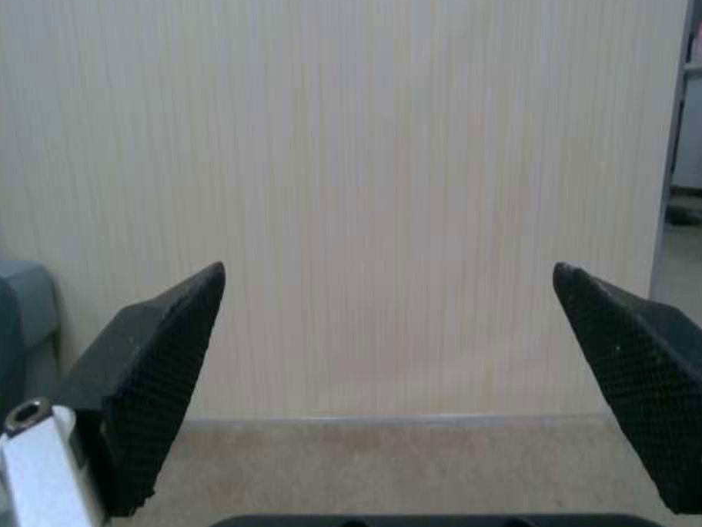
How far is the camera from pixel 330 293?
736 millimetres

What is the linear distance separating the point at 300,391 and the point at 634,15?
0.782 metres

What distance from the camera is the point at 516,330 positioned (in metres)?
0.736

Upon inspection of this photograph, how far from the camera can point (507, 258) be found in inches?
27.68

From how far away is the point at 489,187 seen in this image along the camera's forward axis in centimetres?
67.4

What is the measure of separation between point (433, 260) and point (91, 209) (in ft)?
2.147

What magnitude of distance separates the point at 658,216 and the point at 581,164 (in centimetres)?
17.9

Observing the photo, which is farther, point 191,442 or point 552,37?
point 191,442

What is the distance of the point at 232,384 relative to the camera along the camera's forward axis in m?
0.792

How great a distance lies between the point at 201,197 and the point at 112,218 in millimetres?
179

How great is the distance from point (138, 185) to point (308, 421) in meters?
0.481

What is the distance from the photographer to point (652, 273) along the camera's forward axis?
704 mm

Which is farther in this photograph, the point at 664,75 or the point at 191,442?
the point at 191,442

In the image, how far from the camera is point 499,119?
645mm

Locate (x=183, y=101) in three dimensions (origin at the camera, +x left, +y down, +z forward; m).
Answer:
(0.295, -0.214, 0.663)

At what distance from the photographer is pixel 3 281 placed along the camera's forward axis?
2.121 feet

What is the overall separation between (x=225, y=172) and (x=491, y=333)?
56.1cm

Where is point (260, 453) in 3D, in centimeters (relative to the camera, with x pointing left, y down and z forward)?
(17.4, 27.3, 71.9)

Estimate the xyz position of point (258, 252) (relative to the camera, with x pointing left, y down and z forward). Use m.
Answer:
(0.179, -0.016, 0.723)

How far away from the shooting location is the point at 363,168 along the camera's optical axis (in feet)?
2.219
